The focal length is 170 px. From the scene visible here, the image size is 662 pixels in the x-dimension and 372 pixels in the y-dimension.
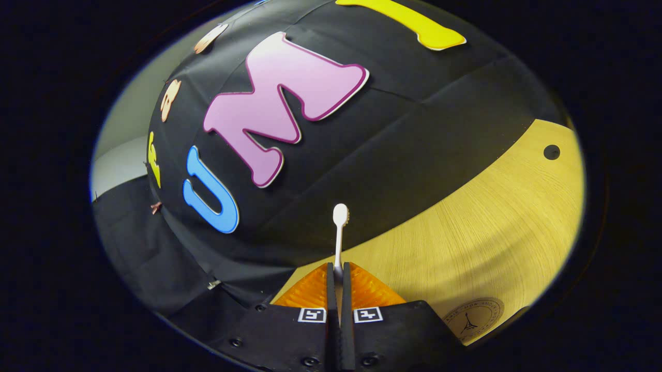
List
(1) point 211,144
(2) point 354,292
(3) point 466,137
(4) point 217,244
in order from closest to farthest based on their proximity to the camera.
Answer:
(2) point 354,292
(3) point 466,137
(1) point 211,144
(4) point 217,244

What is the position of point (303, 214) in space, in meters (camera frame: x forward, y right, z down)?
(0.434, -0.075, 0.072)

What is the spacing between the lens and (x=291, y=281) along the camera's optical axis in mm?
612

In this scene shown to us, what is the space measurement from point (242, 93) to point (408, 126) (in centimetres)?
36.4

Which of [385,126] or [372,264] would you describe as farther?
[372,264]

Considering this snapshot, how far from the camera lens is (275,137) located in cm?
32.5

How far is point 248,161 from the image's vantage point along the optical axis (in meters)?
0.368

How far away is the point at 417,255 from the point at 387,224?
0.502 ft

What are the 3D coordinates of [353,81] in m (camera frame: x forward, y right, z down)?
(0.241, 0.039, -0.227)

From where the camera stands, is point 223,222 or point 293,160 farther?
point 223,222

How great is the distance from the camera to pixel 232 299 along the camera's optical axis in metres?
0.717

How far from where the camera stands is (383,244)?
394 millimetres

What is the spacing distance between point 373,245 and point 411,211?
148mm

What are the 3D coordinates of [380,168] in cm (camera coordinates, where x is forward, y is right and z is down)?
(32.9, 9.9, -5.3)

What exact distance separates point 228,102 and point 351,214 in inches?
17.42

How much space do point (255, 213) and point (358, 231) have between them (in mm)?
310

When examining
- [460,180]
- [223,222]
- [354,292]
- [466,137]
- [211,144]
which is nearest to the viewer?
[354,292]

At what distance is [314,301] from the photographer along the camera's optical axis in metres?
0.076

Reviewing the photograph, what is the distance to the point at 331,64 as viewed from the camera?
0.226 metres

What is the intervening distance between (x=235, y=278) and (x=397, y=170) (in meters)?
1.039

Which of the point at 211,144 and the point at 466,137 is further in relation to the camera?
the point at 211,144

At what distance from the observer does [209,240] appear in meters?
0.654

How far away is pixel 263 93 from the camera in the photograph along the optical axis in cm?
27.3
